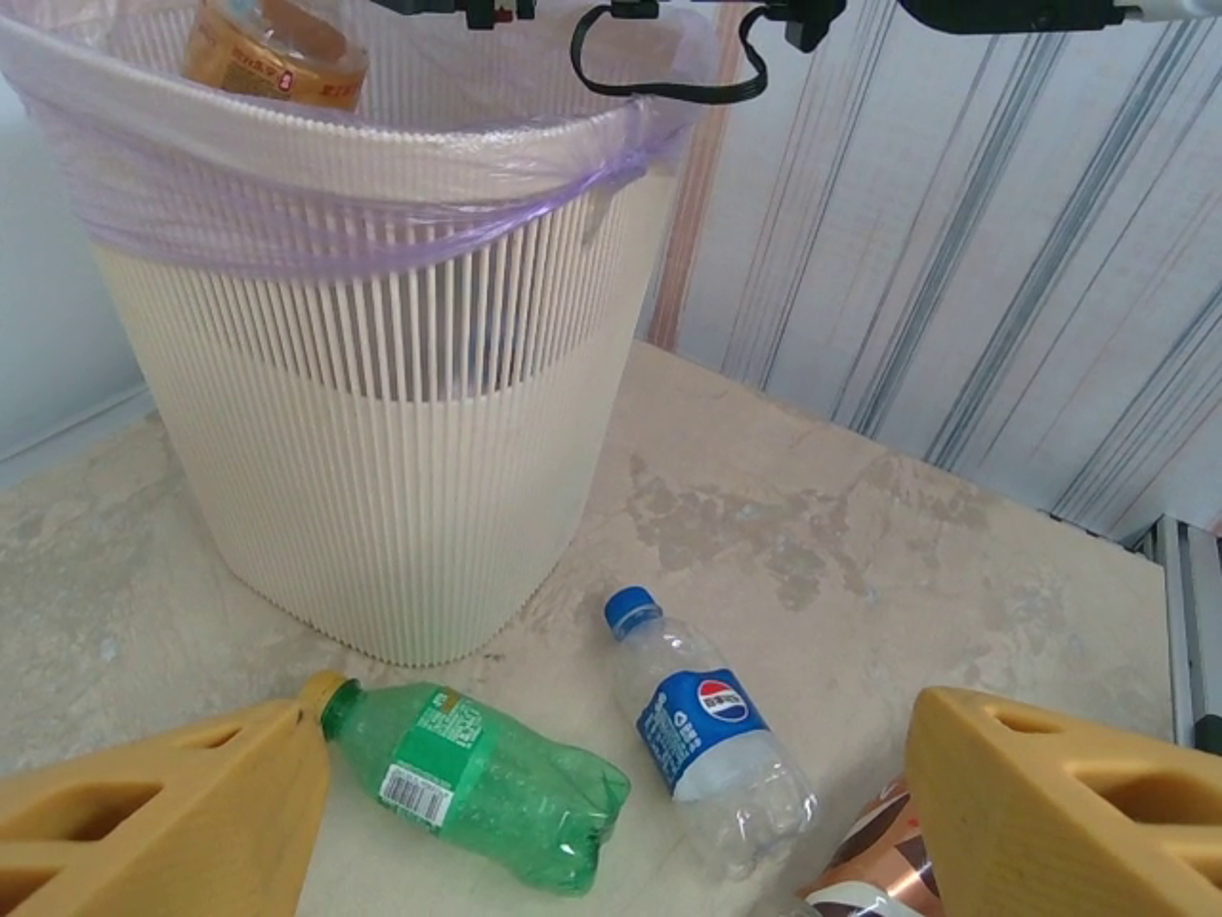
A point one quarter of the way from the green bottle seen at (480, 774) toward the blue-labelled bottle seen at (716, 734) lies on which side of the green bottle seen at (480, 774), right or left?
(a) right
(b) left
(a)
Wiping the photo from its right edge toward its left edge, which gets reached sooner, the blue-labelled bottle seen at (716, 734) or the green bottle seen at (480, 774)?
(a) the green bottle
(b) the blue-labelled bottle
(b)
